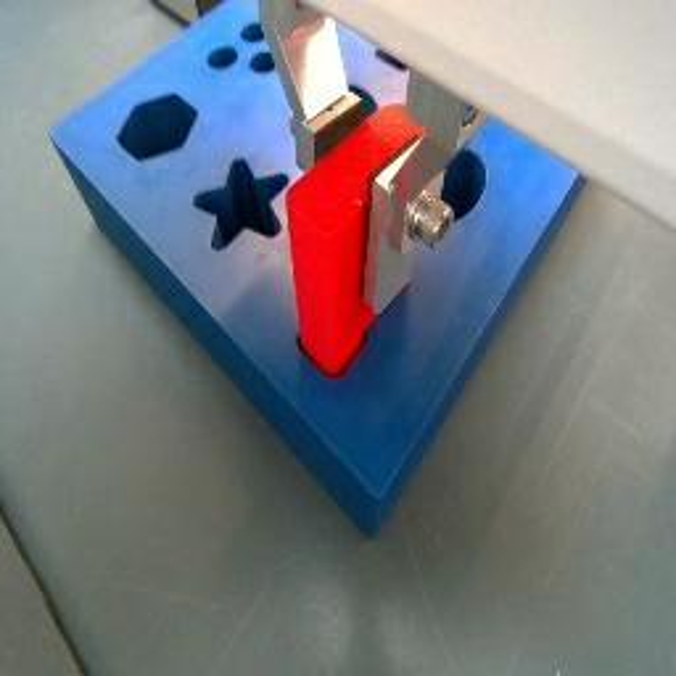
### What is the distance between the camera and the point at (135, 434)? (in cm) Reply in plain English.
About 20.5cm from the camera.

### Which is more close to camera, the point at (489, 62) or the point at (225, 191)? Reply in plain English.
The closer one is the point at (489, 62).

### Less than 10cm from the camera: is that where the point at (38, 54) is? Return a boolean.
false

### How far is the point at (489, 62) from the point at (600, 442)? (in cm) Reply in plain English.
The distance is about 18.1cm.

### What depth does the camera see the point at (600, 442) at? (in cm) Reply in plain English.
Around 19.7cm.

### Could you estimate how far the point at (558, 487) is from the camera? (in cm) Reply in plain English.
Maybe 18.9cm.

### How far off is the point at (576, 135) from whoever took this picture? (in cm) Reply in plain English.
Close to 6.2cm.

